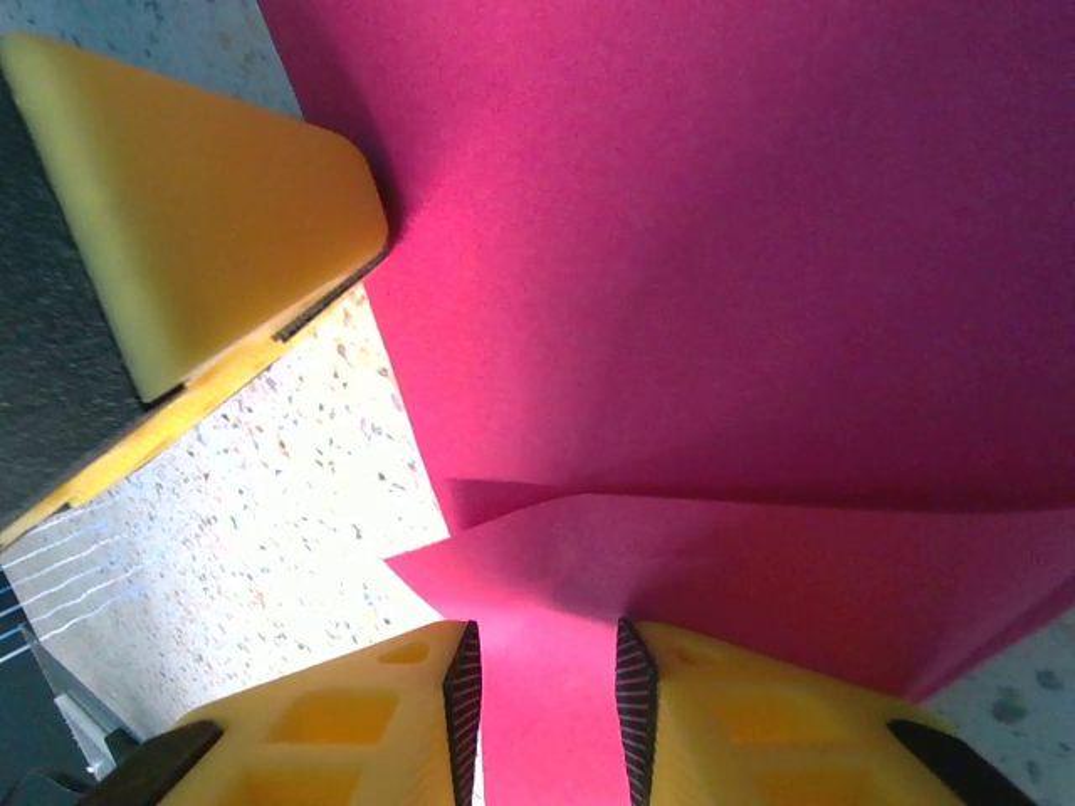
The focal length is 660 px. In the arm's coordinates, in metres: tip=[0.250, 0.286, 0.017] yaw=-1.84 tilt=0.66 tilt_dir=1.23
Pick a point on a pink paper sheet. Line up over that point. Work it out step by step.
Pink paper sheet: at (882, 600)
Where the gripper would land: (579, 624)
Gap right in the image ≈ 0.037 m
Gap up in the image ≈ 0.023 m
Image right, in the arm's axes = (cos(yaw), sin(yaw)) = (cos(-1.84), sin(-1.84)) = (-0.266, -0.964)
Image up, in the arm's axes = (-sin(yaw), cos(yaw)) = (0.964, -0.266)
Move = gap right · image right + gap up · image up = 0.037 · (-0.266, -0.964) + 0.023 · (0.964, -0.266) = (0.012, -0.042) m
Goal = tip + move = (0.250, 0.286) + (0.012, -0.042) = (0.262, 0.244) m
Distance to move = √(0.012² + (-0.042)²) = 0.044 m
Already lined up (within 0.02 m)? 0.044 ≥ 0.02, so no
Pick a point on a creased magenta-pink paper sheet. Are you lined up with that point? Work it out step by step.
Creased magenta-pink paper sheet: at (736, 251)
Where the gripper would land: (579, 624)
Gap right in the image ≈ 0.018 m
Gap up in the image ≈ 0.057 m
Image right, in the arm's axes = (cos(yaw), sin(yaw)) = (cos(-1.84), sin(-1.84)) = (-0.266, -0.964)
Image up, in the arm's axes = (-sin(yaw), cos(yaw)) = (0.964, -0.266)
Move = gap right · image right + gap up · image up = 0.018 · (-0.266, -0.964) + 0.057 · (0.964, -0.266) = (0.050, -0.033) m
Goal = tip + move = (0.250, 0.286) + (0.050, -0.033) = (0.300, 0.253) m
Distance to move = √(0.050² + (-0.033)²) = 0.060 m
Lined up (within 0.02 m)? 0.060 ≥ 0.02, so no
